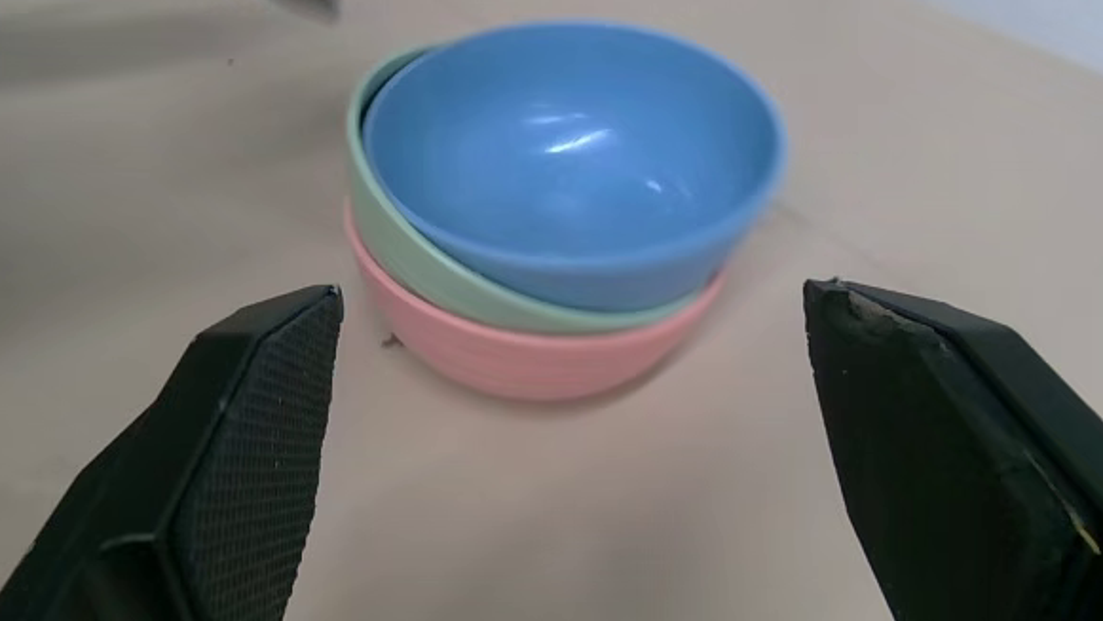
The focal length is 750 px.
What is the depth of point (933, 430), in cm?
6.8
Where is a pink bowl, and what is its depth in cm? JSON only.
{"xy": [504, 363], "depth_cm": 22.3}
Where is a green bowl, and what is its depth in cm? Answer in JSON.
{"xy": [414, 263], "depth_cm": 21.8}
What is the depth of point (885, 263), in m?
0.341
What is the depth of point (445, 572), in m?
0.211
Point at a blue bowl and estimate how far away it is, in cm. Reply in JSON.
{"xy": [593, 164], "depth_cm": 30.6}
